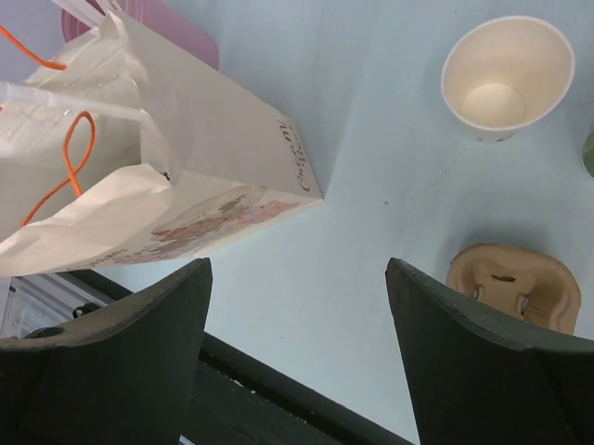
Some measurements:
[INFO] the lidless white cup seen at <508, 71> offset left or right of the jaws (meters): 0.196 right
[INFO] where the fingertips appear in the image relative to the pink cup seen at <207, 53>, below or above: below
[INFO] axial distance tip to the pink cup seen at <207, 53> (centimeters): 40.7
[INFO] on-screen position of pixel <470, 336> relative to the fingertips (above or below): below
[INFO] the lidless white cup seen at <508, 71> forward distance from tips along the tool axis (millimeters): 243
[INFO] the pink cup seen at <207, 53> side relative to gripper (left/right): left
